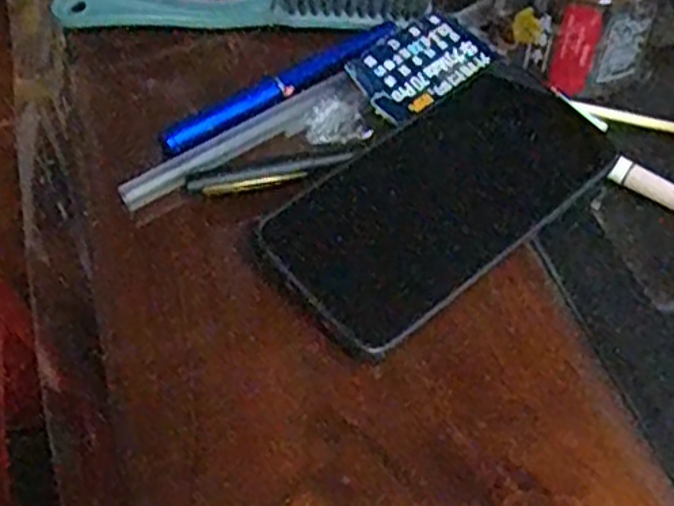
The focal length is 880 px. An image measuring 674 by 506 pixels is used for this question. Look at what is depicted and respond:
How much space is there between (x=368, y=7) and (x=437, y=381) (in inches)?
8.94

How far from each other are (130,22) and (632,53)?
26.8 centimetres

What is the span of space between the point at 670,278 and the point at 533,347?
0.271 ft

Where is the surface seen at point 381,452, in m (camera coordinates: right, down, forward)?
(0.016, 0.072, 0.317)

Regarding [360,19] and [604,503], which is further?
[360,19]

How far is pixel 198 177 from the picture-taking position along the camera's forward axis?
397 mm

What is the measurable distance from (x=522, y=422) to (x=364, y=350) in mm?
66

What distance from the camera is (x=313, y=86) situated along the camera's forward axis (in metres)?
0.44

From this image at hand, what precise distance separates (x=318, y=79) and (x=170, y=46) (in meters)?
0.11

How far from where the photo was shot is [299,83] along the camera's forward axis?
44.3 centimetres

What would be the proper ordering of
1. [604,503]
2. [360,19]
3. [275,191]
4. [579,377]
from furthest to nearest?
[360,19]
[275,191]
[579,377]
[604,503]

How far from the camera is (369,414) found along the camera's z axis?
0.33 metres

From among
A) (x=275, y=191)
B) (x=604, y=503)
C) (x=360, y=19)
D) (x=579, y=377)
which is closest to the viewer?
(x=604, y=503)

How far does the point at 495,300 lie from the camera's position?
1.172ft

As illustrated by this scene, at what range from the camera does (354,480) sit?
1.015 feet

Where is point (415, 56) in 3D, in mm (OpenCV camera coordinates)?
(38, -95, 430)

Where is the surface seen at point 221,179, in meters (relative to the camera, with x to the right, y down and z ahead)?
(-0.052, -0.033, 0.397)

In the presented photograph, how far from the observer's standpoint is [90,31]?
0.49 metres

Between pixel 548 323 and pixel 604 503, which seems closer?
pixel 604 503

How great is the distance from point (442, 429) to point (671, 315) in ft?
0.39

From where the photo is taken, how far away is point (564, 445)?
31.9cm

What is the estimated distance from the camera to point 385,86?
419mm

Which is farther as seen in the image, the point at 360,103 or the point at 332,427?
the point at 360,103
